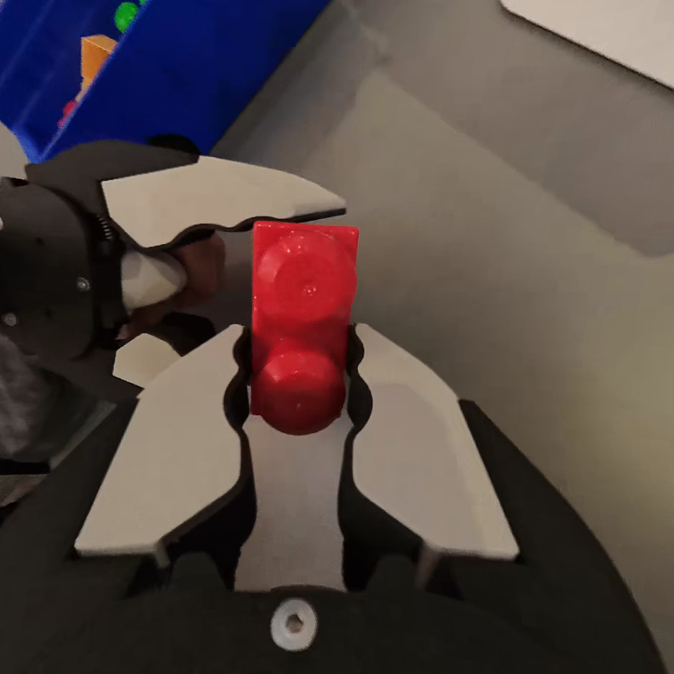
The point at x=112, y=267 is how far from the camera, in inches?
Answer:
Roughly 6.3 in.
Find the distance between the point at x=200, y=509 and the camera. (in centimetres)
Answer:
Estimated at 6.3 cm.
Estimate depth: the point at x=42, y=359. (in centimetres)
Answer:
Its depth is about 16.3 cm.
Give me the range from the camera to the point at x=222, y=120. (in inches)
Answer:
Its depth is about 12.6 in.
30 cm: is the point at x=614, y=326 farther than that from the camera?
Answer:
no
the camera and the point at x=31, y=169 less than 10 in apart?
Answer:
yes
